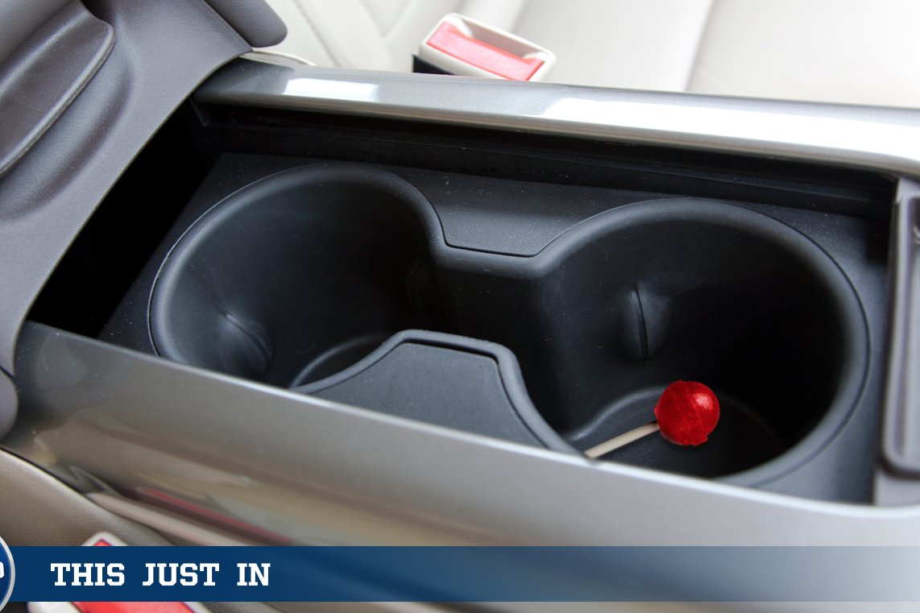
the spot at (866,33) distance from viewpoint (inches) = 13.5
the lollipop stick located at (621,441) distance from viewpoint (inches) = 9.4
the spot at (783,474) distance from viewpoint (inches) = 7.0
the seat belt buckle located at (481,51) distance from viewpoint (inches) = 11.7
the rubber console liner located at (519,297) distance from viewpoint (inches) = 9.0
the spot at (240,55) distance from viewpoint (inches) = 10.1
